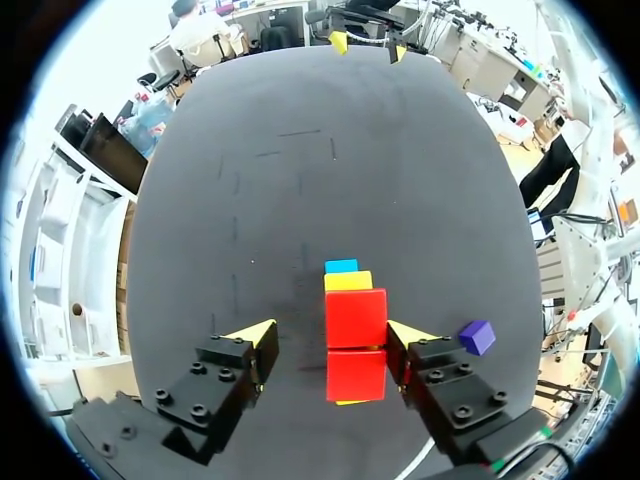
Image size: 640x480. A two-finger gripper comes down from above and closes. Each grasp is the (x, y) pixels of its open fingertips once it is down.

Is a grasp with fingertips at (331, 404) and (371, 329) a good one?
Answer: No

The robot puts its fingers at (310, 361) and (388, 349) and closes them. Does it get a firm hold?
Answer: Yes

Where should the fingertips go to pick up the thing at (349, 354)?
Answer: [[309, 341], [388, 339]]

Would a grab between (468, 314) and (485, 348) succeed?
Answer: Yes

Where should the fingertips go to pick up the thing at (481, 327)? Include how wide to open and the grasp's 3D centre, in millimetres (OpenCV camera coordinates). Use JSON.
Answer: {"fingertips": [[467, 370], [477, 301]], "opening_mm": 89, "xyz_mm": [177, 113, 196]}

